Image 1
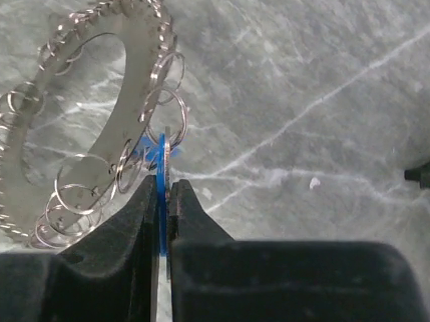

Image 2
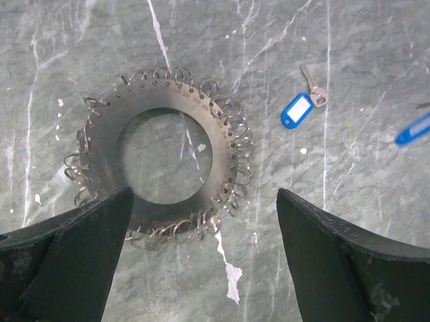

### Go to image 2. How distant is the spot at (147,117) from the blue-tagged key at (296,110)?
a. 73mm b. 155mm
b.

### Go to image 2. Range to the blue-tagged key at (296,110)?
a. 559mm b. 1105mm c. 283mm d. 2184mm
c.

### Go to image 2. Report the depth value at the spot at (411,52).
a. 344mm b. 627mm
a.

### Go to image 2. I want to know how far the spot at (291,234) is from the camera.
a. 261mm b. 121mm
b.

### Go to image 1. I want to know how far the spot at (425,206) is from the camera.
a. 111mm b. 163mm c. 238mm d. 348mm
d.

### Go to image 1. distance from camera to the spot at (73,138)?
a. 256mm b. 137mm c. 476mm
a.

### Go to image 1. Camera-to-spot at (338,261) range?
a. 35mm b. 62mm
a.

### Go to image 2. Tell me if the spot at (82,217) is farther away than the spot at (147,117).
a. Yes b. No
b.

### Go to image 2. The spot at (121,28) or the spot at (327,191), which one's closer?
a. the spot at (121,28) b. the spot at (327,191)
a.

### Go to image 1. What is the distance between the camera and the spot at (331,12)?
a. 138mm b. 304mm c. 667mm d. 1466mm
b.

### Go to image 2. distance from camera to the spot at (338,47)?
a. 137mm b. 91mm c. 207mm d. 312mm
d.

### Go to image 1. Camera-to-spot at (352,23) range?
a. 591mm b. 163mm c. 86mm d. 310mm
d.

